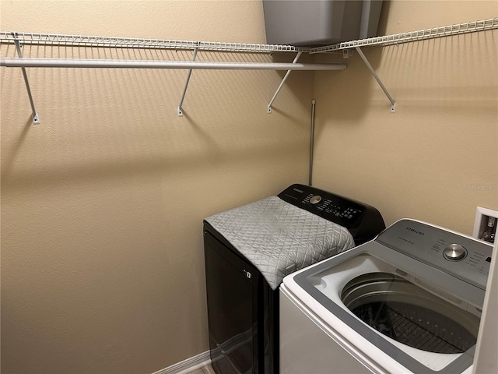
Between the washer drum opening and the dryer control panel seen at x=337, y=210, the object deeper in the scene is the dryer control panel.
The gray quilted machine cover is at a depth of 5.9 feet.
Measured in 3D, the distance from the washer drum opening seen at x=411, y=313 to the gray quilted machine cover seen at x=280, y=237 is 1.8 feet.
